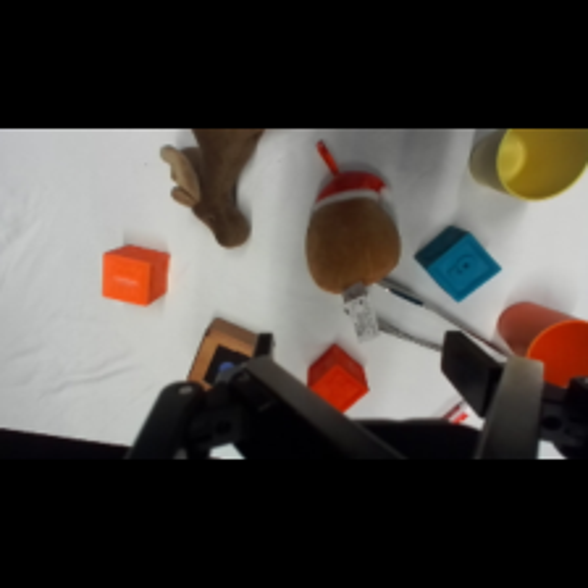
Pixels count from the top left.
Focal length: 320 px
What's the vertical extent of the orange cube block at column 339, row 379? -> Approximately 1.8 inches.
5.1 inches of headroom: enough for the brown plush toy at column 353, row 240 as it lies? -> Yes.
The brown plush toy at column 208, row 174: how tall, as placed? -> Approximately 2.4 inches.
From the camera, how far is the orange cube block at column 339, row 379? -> Approximately 15.5 inches.
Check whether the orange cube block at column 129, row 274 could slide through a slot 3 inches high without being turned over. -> Yes.
